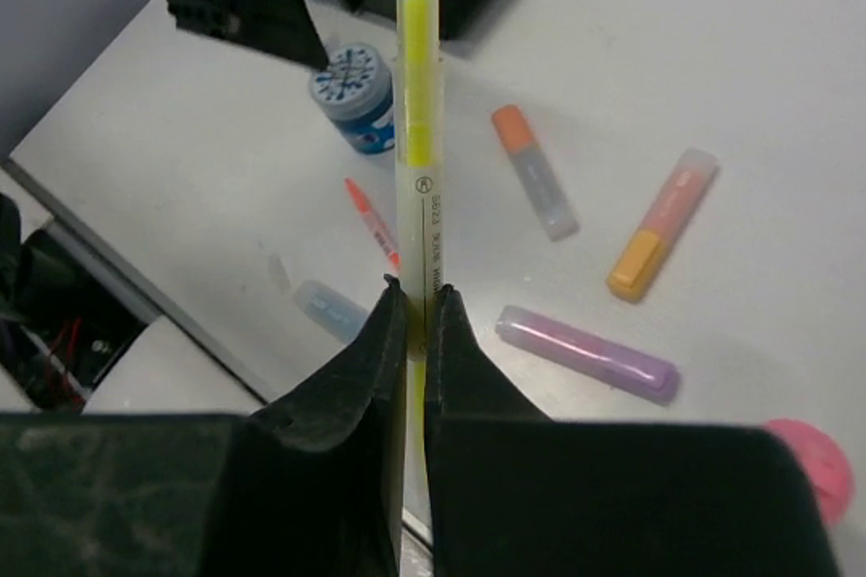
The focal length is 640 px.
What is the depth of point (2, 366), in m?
0.569
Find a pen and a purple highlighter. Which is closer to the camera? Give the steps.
Pen: pixel (363, 207), depth ~ 52.2 cm
Purple highlighter: pixel (632, 371), depth ~ 38.6 cm
Depths: 38.6 < 52.2
Answer: purple highlighter
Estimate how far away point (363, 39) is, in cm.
61.4
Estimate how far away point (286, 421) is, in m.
0.073
